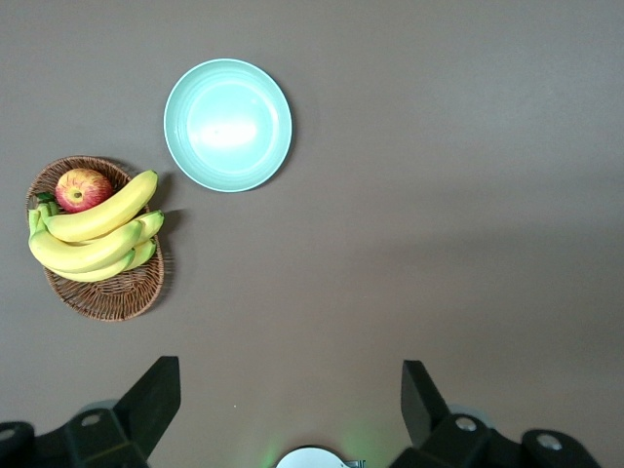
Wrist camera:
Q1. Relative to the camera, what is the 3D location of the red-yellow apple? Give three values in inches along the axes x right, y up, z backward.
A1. -13.6, 2.9, -22.0

